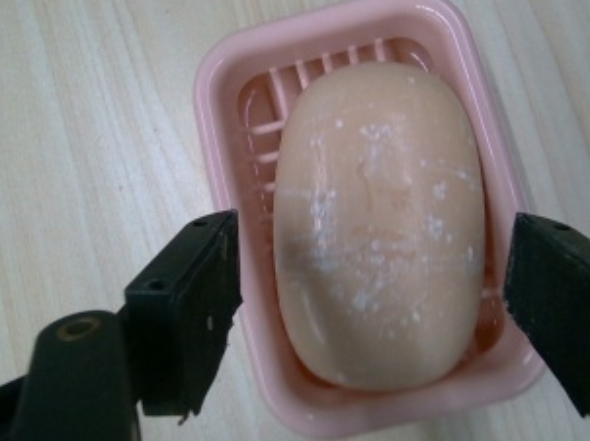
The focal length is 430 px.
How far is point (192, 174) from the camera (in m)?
0.158
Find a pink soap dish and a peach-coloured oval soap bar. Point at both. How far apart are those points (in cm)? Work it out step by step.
Pink soap dish: at (399, 26), depth ≈ 12.4 cm
Peach-coloured oval soap bar: at (379, 194), depth ≈ 10.5 cm
Offset in the image plane ≈ 5.1 cm
Depth offset = 12.4 - 10.5 = 1.9 cm
Total distance = √(offset in the image plane² + depth offset²) = √(5.1² + 1.9²) = 5.4 cm
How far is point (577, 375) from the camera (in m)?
0.072
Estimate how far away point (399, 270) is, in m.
0.103
